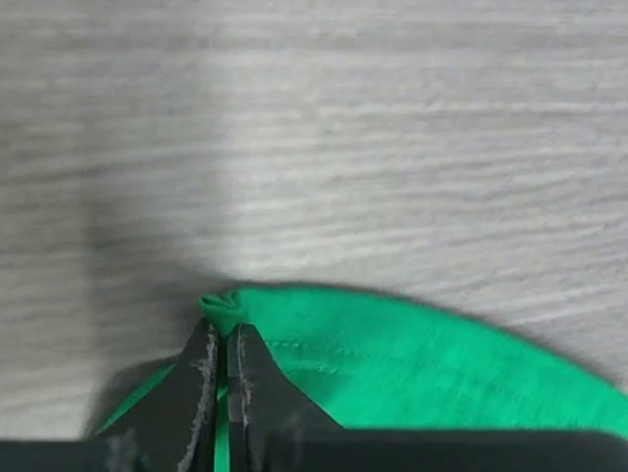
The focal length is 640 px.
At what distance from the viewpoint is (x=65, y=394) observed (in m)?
0.14

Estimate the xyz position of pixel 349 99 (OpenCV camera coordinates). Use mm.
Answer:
(8, -30, 143)

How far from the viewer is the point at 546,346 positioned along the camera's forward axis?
19.7 cm

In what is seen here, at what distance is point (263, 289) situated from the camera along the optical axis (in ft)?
0.49

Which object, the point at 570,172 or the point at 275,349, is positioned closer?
the point at 275,349

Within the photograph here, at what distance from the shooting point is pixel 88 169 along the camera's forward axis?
12.5 cm

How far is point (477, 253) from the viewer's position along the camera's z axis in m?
0.17

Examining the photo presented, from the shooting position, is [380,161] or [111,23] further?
[380,161]

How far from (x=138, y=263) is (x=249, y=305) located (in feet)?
0.09

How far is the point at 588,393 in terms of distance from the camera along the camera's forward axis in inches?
8.13

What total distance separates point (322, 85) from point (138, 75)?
4.0 cm

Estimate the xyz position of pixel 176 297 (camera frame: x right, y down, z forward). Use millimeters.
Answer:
(-31, 14, 142)

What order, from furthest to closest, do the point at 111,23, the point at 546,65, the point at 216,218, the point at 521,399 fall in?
the point at 521,399 > the point at 546,65 > the point at 216,218 > the point at 111,23

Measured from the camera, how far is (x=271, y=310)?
0.15 meters

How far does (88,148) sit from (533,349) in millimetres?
138

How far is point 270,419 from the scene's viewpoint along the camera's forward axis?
0.08 m

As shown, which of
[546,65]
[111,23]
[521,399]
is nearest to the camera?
[111,23]

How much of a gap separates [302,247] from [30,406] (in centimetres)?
7.2

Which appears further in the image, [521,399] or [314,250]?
[521,399]

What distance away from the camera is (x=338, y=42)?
138 mm

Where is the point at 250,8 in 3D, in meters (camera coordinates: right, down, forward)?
(-0.013, -0.045, 0.128)

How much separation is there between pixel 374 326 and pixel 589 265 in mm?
71

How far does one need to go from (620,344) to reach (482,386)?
0.177 ft
